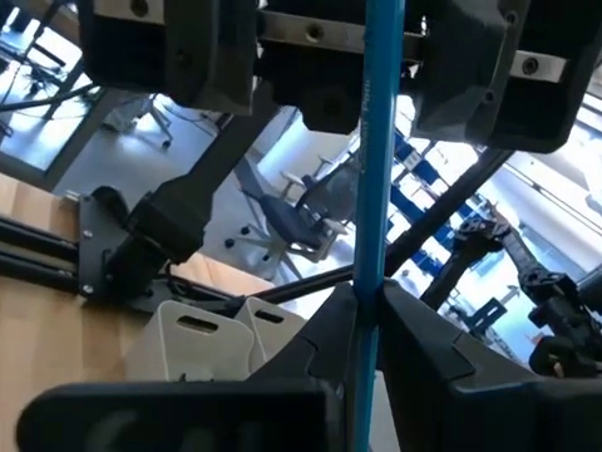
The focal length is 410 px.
**Question:** Which object, pixel (x=102, y=167) or pixel (x=26, y=230), has more distance to the camera?
**Answer:** pixel (x=102, y=167)

**Question:** Which object, pixel (x=252, y=53) or pixel (x=371, y=320), has more distance to the camera?
**Answer:** pixel (x=252, y=53)

**Question:** Which object, pixel (x=370, y=163) or pixel (x=559, y=236), has more distance to the camera?
**Answer:** pixel (x=559, y=236)

**Question:** Would you say pixel (x=423, y=419) lies more than 3 centimeters from where the camera is?
**Answer:** yes

**Question:** Based on this photo, what's the distance between pixel (x=26, y=230) and pixel (x=102, y=167) in centimetres? Just the number.
**Answer:** 225.2

**Question:** How far apart, point to point, are pixel (x=423, y=419) and pixel (x=559, y=236) in centimetres? Just the number.
**Answer:** 467.9

